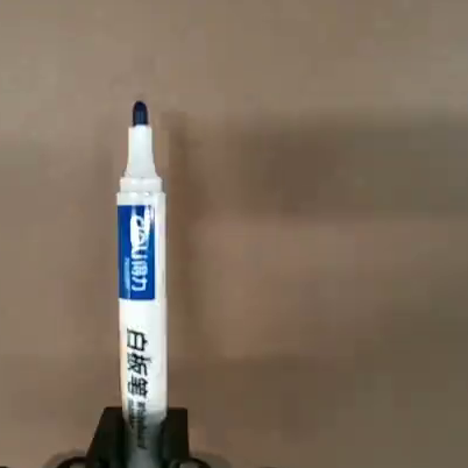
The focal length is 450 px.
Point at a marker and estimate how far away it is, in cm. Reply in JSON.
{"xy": [142, 316], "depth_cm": 13.3}
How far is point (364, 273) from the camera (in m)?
0.160
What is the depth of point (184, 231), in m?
0.163
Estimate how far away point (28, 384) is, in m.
0.190
